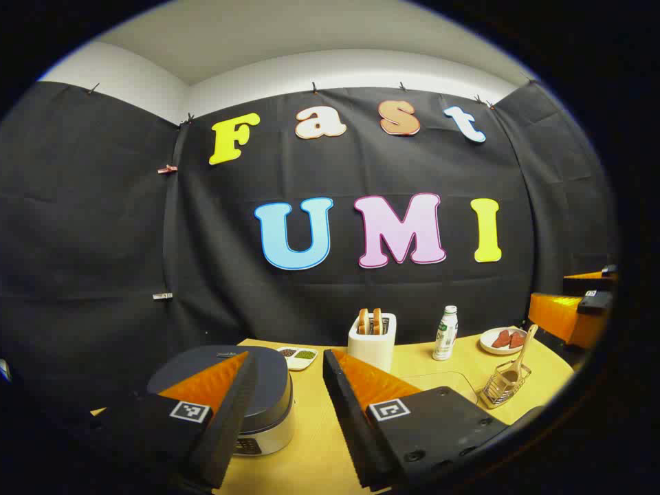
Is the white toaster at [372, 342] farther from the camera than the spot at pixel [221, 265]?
no

